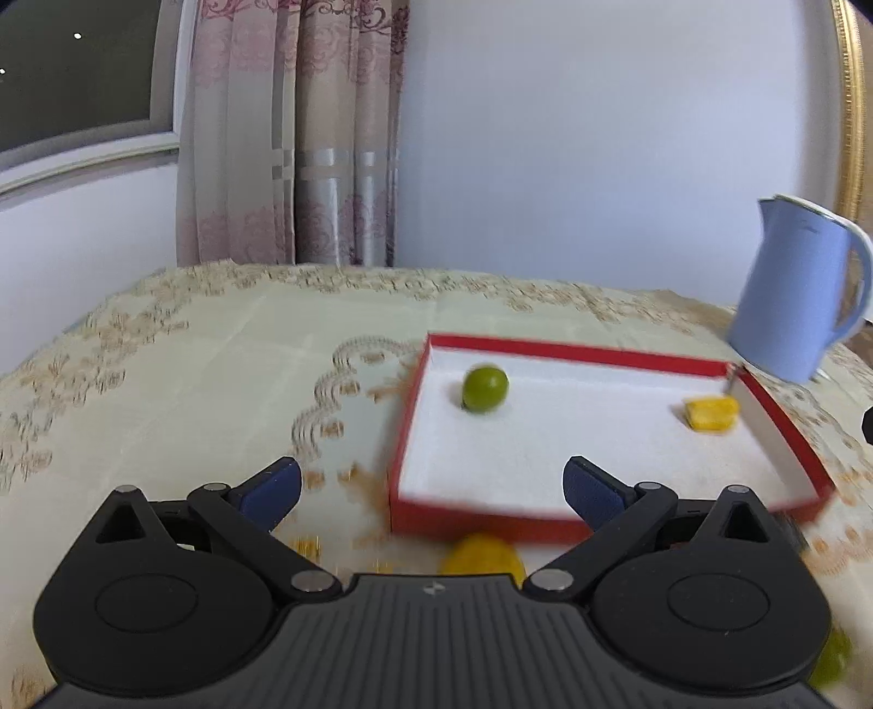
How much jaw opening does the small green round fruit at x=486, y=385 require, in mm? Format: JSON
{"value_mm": 33}
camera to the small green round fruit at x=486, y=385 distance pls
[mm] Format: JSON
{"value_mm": 287}
